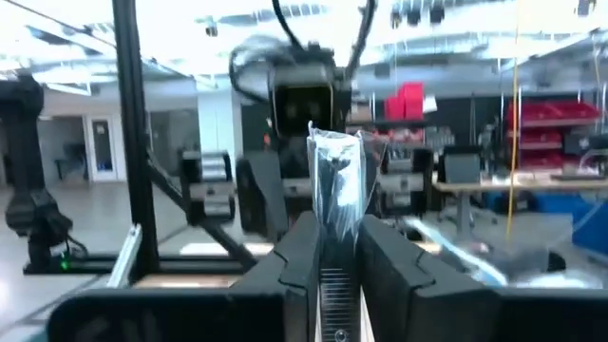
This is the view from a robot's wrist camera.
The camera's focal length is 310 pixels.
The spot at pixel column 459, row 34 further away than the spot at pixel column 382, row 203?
Yes
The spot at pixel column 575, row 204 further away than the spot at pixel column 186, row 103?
No
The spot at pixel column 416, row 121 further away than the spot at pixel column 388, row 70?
No
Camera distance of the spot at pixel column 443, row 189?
2.03 m
